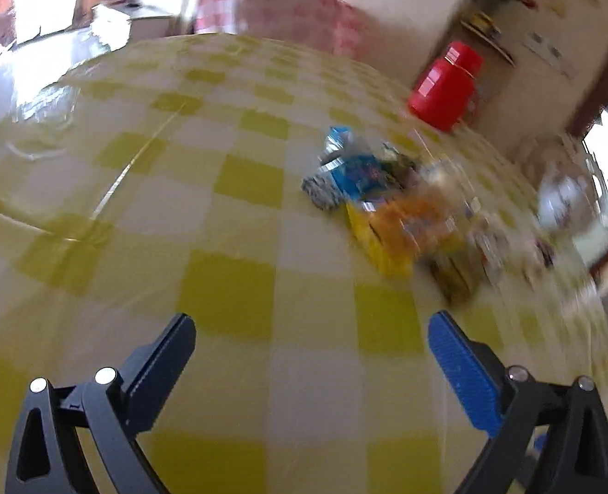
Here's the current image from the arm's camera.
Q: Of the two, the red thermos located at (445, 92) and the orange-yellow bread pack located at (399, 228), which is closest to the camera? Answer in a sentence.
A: Weighing the red thermos located at (445, 92) against the orange-yellow bread pack located at (399, 228) for camera distance, the nearer is the orange-yellow bread pack.
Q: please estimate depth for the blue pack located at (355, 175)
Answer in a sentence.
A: The camera is separated from the blue pack located at (355, 175) by 24.7cm.
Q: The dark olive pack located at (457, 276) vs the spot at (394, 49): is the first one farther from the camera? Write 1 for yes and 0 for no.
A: 0
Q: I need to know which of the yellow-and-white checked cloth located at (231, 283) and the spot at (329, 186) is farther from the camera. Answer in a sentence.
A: Given the yellow-and-white checked cloth located at (231, 283) and the spot at (329, 186), the farther one from the lens is the spot at (329, 186).
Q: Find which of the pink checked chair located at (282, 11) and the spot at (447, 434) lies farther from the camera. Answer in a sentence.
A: Comparing how far the pink checked chair located at (282, 11) and the spot at (447, 434) are from the camera, the farther is the pink checked chair located at (282, 11).
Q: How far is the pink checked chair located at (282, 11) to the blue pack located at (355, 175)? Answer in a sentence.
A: The estimated distance from the blue pack located at (355, 175) to the pink checked chair located at (282, 11) is 106.6cm.
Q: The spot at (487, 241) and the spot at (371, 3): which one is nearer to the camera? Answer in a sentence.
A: Weighing the spot at (487, 241) against the spot at (371, 3) for camera distance, the nearer is the spot at (487, 241).
